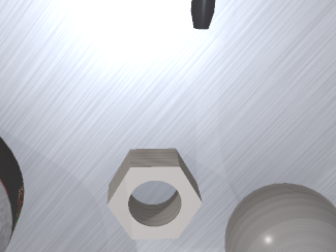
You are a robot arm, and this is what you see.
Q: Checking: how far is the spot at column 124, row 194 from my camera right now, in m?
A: About 0.221 m.
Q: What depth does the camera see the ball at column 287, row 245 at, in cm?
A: About 20.0 cm.
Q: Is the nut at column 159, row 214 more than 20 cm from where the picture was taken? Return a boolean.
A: True
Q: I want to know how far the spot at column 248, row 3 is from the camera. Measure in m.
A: About 0.214 m.
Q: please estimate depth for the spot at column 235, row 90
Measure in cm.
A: About 22.8 cm.
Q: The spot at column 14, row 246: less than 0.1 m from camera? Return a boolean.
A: False
